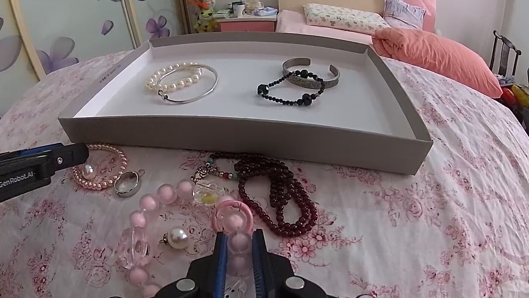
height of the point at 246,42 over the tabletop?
1.9 cm
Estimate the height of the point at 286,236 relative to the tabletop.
0.0 cm
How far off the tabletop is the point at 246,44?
1.6 cm
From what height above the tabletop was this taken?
12.2 cm
